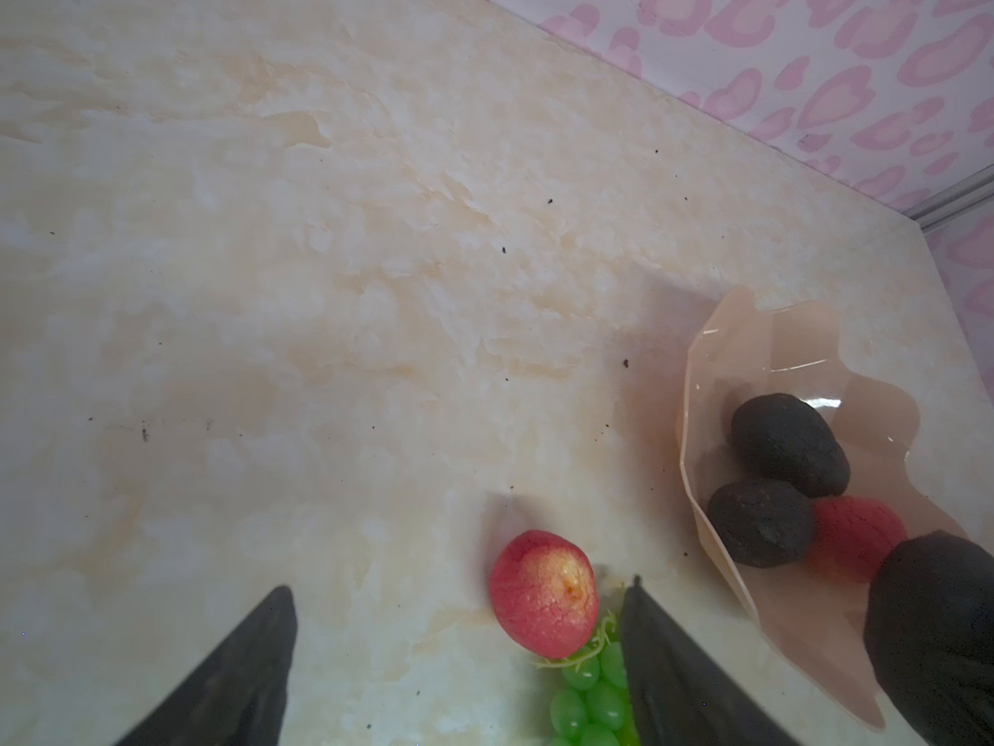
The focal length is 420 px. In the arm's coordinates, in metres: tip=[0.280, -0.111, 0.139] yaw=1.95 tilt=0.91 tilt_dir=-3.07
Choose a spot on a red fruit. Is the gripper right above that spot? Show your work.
Red fruit: at (542, 576)
Where the gripper would land: (355, 580)
Error right in the picture ≈ 0.079 m
Error up in the picture ≈ 0.002 m
Picture right, in the arm's axes = (cos(yaw), sin(yaw)) = (cos(1.95), sin(1.95)) = (-0.370, 0.929)
Picture up, in the arm's axes = (-sin(yaw), cos(yaw)) = (-0.929, -0.370)
Move = error right × picture right + error up × picture up = 0.079 × (-0.370, 0.929) + 0.002 × (-0.929, -0.370) = (-0.031, 0.073) m
Goal = tip + move = (0.280, -0.111) + (-0.031, 0.073) = (0.249, -0.038) m
Distance to move = √((-0.031)² + 0.073²) = 0.079 m
Lined up (within 0.02 m)? 0.079 ≥ 0.02, so no
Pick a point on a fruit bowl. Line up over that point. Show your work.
Fruit bowl: at (757, 350)
Where the gripper would land: (355, 580)
Error right in the picture ≈ 0.291 m
Error up in the picture ≈ 0.148 m
Picture right, in the arm's axes = (cos(yaw), sin(yaw)) = (cos(1.95), sin(1.95)) = (-0.370, 0.929)
Picture up, in the arm's axes = (-sin(yaw), cos(yaw)) = (-0.929, -0.370)
Move = error right × picture right + error up × picture up = 0.291 × (-0.370, 0.929) + 0.148 × (-0.929, -0.370) = (-0.245, 0.216) m
Goal = tip + move = (0.280, -0.111) + (-0.245, 0.216) = (0.035, 0.105) m
Distance to move = √((-0.245)² + 0.216²) = 0.327 m
Lined up already (within 0.02 m)? 0.327 ≥ 0.02, so no
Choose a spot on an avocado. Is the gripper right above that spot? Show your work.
Avocado: at (782, 439)
Where the gripper would land: (355, 580)
Error right in the picture ≈ 0.271 m
Error up in the picture ≈ 0.077 m
Picture right, in the arm's axes = (cos(yaw), sin(yaw)) = (cos(1.95), sin(1.95)) = (-0.370, 0.929)
Picture up, in the arm's axes = (-sin(yaw), cos(yaw)) = (-0.929, -0.370)
Move = error right × picture right + error up × picture up = 0.271 × (-0.370, 0.929) + 0.077 × (-0.929, -0.370) = (-0.172, 0.223) m
Goal = tip + move = (0.280, -0.111) + (-0.172, 0.223) = (0.108, 0.112) m
Distance to move = √((-0.172)² + 0.223²) = 0.282 m
Lined up (within 0.02 m)? 0.282 ≥ 0.02, so no
